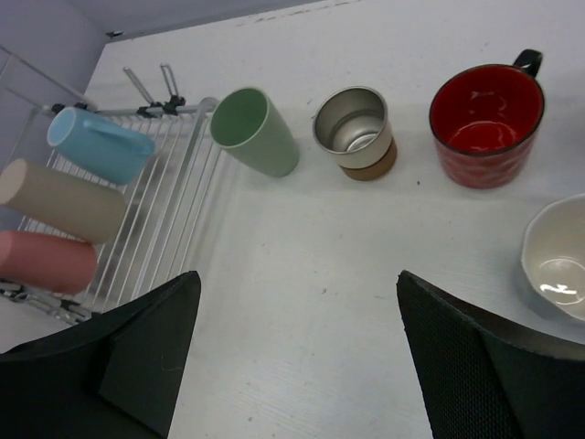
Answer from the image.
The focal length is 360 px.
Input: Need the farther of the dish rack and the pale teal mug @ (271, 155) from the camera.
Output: The dish rack
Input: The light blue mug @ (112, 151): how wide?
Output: 7.4 centimeters
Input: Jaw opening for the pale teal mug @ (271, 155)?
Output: 7.0 centimeters
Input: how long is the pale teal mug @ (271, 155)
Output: 11.6 centimeters
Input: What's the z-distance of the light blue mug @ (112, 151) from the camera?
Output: 48.7 centimeters
